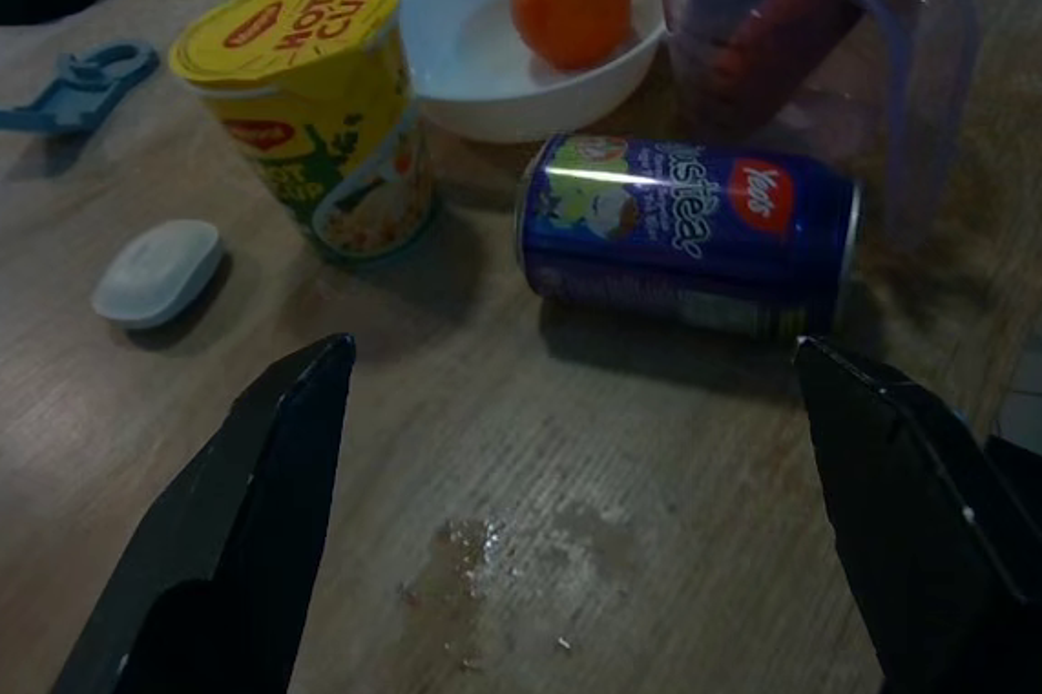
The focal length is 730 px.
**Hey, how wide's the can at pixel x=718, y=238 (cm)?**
About 6.1 centimetres across.

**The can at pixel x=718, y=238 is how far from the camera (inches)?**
9.6 inches or so.

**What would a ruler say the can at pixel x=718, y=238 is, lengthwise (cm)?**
11.5 centimetres, roughly.

